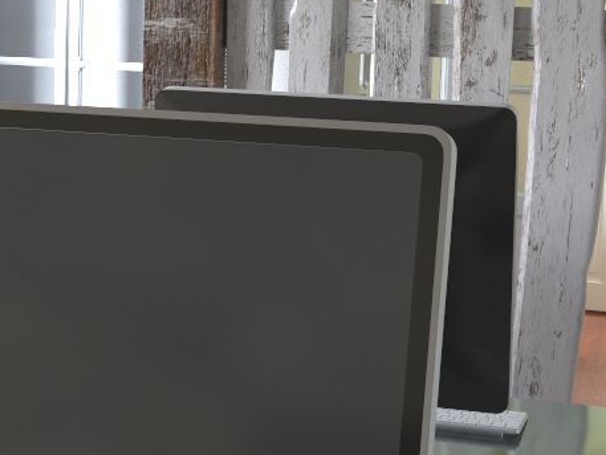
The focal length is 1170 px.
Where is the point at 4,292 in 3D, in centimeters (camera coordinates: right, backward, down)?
(-24, -98, 5)

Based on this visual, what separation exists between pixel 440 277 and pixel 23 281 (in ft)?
1.12

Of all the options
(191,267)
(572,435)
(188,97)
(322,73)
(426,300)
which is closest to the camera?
(426,300)

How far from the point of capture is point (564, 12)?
2505mm

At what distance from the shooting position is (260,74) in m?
2.73

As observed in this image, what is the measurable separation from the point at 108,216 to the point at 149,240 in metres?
0.04

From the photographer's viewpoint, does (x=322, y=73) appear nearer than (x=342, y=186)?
No

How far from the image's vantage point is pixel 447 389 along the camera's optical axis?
1562mm

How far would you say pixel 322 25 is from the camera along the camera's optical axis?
2.68 m

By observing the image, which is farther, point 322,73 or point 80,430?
point 322,73

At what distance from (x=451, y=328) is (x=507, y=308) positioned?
8cm

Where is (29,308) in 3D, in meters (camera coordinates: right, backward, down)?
(-0.22, -0.97, 0.06)

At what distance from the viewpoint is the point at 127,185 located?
95cm

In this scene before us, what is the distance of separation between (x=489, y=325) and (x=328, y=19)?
131 cm

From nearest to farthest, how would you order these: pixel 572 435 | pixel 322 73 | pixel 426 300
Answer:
pixel 426 300
pixel 572 435
pixel 322 73

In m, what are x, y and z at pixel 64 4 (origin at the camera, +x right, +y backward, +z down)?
(-1.27, -6.37, -1.19)

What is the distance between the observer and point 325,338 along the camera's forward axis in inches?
35.4

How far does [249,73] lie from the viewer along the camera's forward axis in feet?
8.99

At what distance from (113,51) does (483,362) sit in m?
5.46

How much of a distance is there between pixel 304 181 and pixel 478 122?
582 millimetres

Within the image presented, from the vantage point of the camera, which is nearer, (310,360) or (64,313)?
(310,360)

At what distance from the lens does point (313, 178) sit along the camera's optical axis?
908 millimetres

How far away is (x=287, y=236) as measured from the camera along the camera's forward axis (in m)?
0.91
